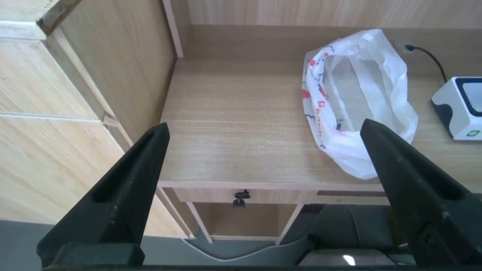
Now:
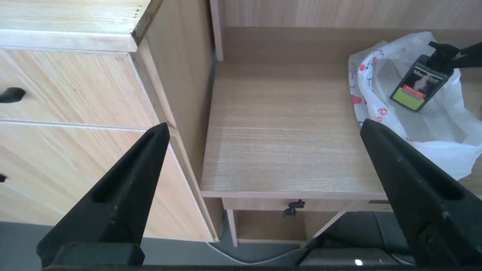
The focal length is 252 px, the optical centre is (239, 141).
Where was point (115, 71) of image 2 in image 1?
[35, 60]
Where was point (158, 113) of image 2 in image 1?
[90, 102]
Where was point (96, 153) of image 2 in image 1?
[44, 144]
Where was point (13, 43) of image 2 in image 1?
out of view
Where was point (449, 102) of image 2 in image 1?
[394, 96]
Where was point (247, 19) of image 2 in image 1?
[211, 17]
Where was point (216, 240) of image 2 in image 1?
[191, 237]
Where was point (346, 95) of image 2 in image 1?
[298, 90]
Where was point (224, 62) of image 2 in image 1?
[184, 58]
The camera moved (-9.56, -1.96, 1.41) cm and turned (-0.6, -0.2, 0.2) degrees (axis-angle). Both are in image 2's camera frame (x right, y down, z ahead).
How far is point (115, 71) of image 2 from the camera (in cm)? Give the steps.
Match in image 1: (35, 60)
Lens distortion: small
Without the rotation = (35, 60) rotated by (0.6, 0.2, -0.2) degrees = (35, 58)
Shift in x = 35 - 115 = -80 px
Pixels from centre = 35 - 239 = -204 px
Depth = (focal length * move right - pixels from centre * move ahead) / shift = (252 * (-9.56) - (-204) * 1.41) / (-80) = (-2409.12 - (-287.64)) / (-80) = -2121.48 / (-80) = 26.5 cm
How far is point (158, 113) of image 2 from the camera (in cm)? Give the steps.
Match in image 1: (90, 102)
Lens distortion: small
Without the rotation = (90, 102) rotated by (0.6, 0.2, -0.2) degrees = (91, 100)
Shift in x = 91 - 158 = -67 px
Pixels from centre = 91 - 239 = -148 px
Depth = (focal length * move right - pixels from centre * move ahead) / shift = (252 * (-9.56) - (-148) * 1.41) / (-67) = (-2409.12 - (-208.68)) / (-67) = -2200.44 / (-67) = 32.8 cm
